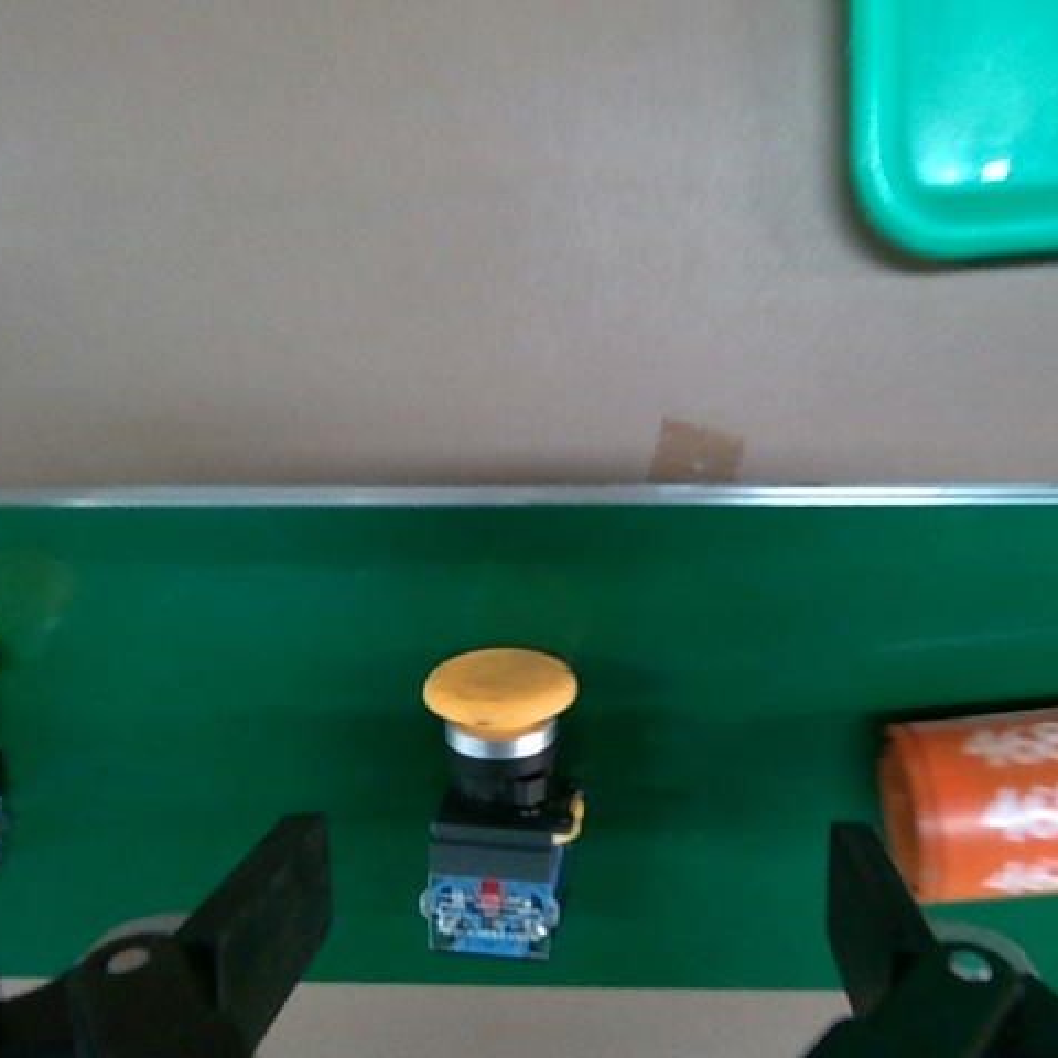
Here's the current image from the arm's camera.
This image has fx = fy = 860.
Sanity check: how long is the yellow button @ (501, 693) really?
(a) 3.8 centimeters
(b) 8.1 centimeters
a

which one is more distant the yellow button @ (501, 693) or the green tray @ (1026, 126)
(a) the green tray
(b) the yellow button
a

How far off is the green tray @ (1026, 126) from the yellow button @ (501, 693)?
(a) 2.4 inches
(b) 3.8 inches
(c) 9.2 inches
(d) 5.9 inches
c

